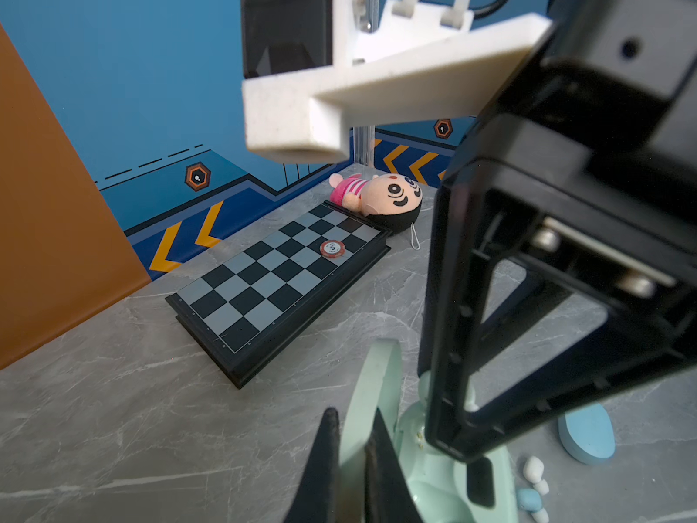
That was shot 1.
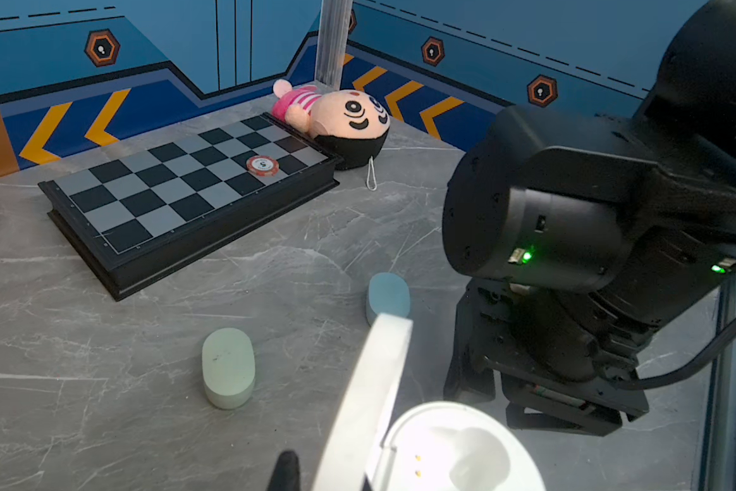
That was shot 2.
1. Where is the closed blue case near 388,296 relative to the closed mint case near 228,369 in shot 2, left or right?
right
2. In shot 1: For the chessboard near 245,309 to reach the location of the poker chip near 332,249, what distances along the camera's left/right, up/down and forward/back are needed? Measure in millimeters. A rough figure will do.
right: 107; up: 75; forward: 83
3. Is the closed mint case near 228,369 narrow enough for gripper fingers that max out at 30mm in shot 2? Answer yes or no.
No
